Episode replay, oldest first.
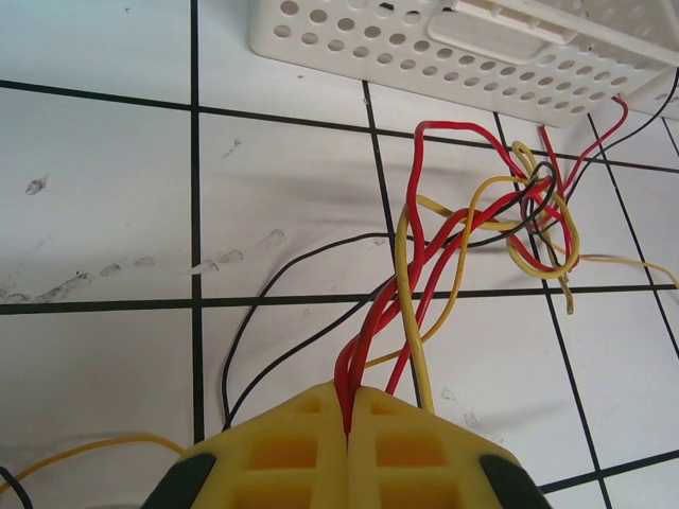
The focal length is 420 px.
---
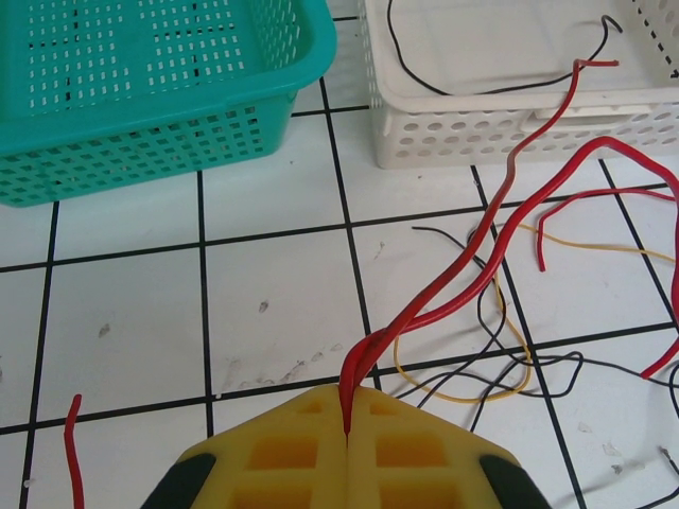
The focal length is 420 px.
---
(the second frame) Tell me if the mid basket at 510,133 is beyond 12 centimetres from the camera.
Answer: yes
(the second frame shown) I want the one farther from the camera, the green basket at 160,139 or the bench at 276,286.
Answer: the bench
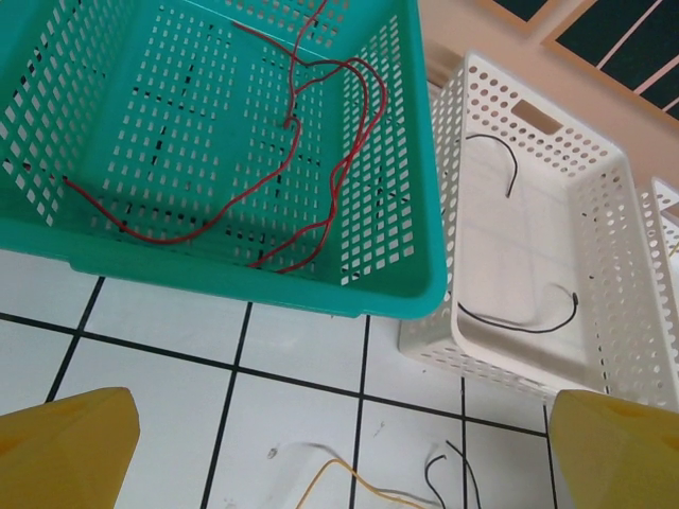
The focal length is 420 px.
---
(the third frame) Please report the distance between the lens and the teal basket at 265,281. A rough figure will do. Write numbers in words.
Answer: twenty-one centimetres
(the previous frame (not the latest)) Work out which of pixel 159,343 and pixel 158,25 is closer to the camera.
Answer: pixel 159,343
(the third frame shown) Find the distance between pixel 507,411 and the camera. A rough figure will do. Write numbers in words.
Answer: thirty-eight centimetres
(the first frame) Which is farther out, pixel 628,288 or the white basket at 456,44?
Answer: pixel 628,288
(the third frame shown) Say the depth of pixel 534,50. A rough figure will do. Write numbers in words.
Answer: forty-nine centimetres
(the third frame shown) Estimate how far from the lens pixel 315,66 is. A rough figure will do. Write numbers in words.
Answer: forty-four centimetres
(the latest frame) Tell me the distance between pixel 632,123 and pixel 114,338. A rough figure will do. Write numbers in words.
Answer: sixty-six centimetres
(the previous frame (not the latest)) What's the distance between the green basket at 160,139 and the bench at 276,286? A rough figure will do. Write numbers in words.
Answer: eleven centimetres
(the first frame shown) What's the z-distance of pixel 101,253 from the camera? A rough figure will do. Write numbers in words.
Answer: seventeen centimetres
